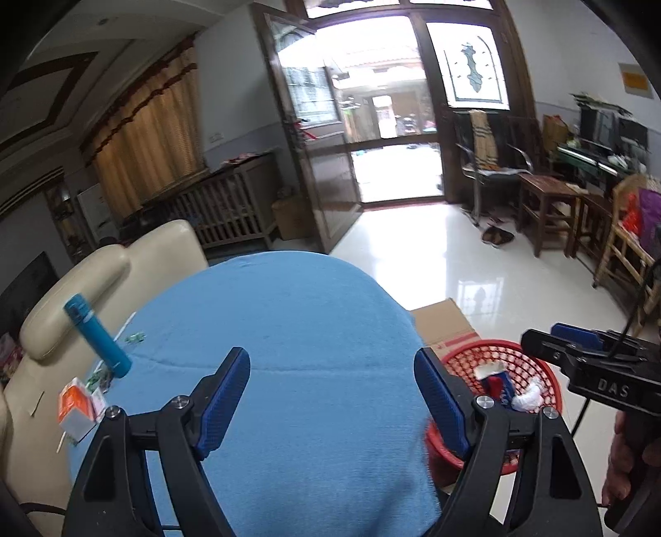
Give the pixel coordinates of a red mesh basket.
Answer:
(549, 384)

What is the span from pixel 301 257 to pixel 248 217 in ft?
5.392

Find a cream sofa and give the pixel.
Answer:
(103, 264)

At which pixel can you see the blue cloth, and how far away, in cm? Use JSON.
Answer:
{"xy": [313, 330], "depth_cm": 43.8}

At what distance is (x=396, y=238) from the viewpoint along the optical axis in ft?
6.437

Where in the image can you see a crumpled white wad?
[528,398]

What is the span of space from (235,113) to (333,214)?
1.607 metres

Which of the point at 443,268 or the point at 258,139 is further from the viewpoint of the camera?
the point at 258,139

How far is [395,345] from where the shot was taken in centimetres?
36.9

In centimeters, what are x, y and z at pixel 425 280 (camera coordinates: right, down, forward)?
(57.2, -1.8, 144.4)

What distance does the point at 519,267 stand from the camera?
1.285m

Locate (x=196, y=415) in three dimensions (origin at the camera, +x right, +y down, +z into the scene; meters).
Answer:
(-0.044, 0.043, 0.066)

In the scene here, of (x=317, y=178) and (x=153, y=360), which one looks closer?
(x=153, y=360)

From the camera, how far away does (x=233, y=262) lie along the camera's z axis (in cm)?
78.2

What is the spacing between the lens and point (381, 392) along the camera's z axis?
1.011 ft

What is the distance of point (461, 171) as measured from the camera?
6.764 ft

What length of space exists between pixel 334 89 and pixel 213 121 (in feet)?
4.521

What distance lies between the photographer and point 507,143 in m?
1.638

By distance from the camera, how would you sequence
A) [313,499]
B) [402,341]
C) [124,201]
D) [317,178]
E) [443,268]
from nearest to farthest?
[313,499]
[402,341]
[443,268]
[317,178]
[124,201]

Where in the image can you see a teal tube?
(96, 335)

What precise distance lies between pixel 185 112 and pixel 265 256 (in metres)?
2.724

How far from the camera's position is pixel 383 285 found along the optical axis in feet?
4.965
